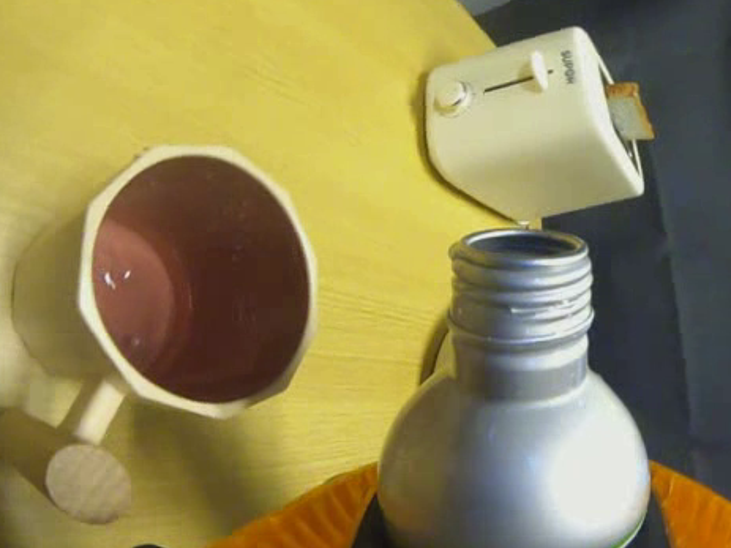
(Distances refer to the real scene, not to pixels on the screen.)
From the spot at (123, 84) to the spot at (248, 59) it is 97 mm.
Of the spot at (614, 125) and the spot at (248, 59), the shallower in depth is the spot at (248, 59).
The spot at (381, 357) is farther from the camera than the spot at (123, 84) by 98 mm.
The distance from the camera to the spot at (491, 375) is 94 mm.
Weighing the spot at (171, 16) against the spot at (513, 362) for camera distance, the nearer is the spot at (513, 362).
